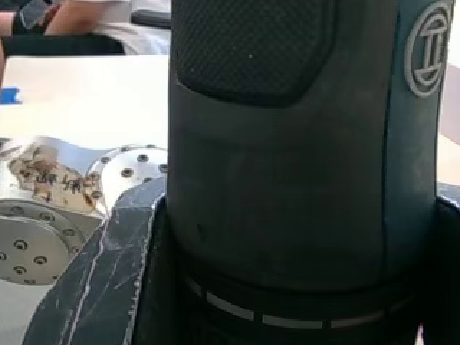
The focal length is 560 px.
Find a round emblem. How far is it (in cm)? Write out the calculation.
Pixel: (424, 49)
Endpoints: (421, 97), (430, 4)
Size in pixels = sqrt((430 - 421)^2 + (97 - 4)^2) = 93 px
Actual size: about 1.1 cm
Depth = focal length * actual size / size in pixels = 560 * 1.1 / 93 = 6.6 cm
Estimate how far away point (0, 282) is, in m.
0.302
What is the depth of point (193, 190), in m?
0.073
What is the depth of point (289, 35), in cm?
6.1
